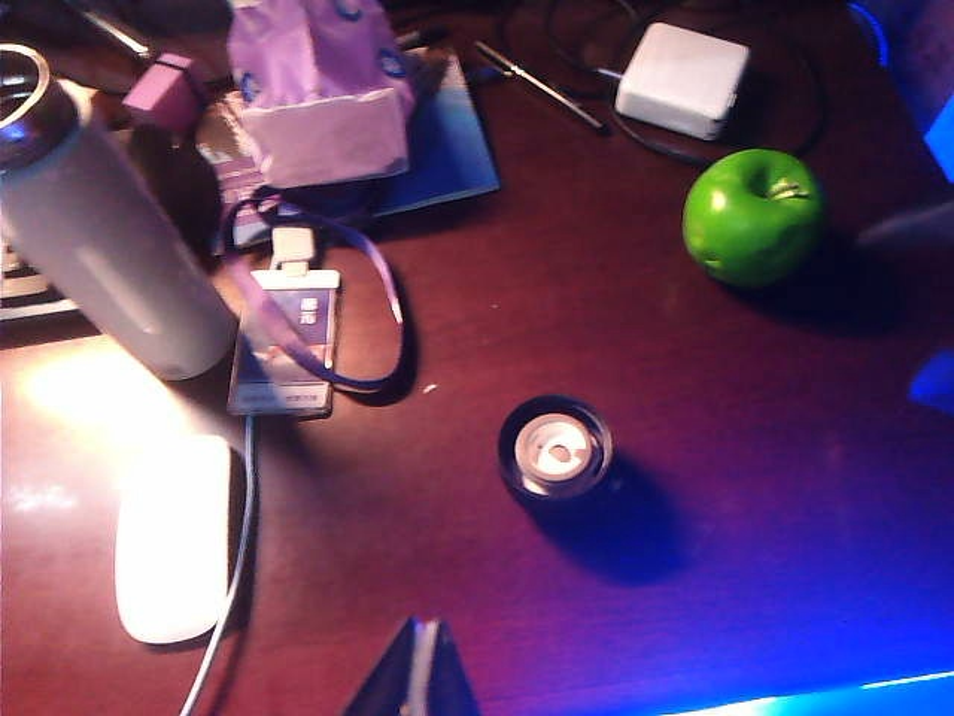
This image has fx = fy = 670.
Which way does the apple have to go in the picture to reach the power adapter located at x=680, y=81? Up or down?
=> up
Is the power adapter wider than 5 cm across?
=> yes
